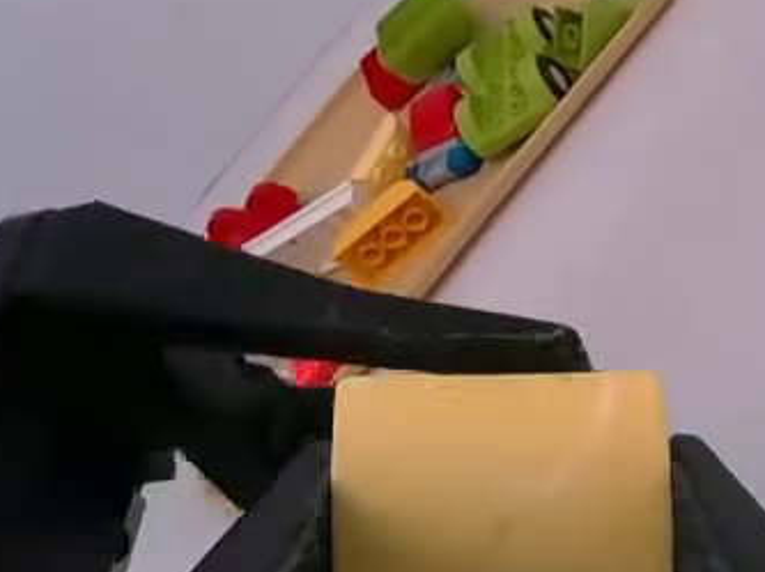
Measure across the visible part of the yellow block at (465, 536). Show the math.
True size: about 3.1 cm
Edges: (334, 536), (671, 536)
Apparent size = 671 - 334 = 337 px
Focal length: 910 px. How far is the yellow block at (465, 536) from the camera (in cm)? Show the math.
Distance from the camera = focal length * true size / apparent size = 910 * 3.1 / 337 = 8.4 cm
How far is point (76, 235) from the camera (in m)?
0.13
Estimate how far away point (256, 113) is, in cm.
78.1
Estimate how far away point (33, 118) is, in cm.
70.0
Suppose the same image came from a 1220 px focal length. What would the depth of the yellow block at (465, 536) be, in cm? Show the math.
Distance from the camera = focal length * true size / apparent size = 1220 * 3.1 / 337 = 11.2 cm
